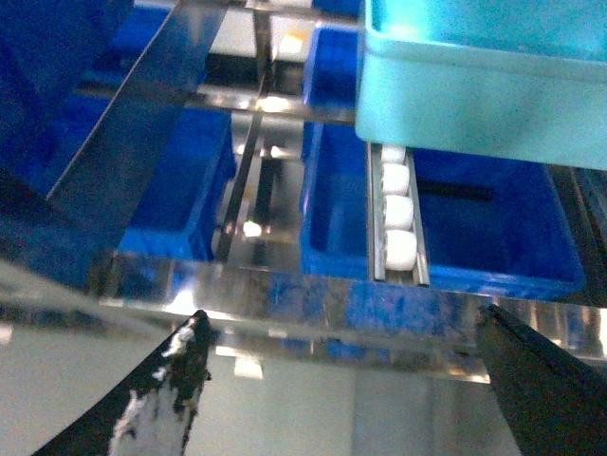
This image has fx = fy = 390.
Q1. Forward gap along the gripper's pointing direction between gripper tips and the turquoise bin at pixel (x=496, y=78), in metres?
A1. 0.221 metres.

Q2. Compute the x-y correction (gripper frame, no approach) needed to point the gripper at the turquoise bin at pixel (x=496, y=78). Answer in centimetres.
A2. 12.7 centimetres right, then 2.8 centimetres up.

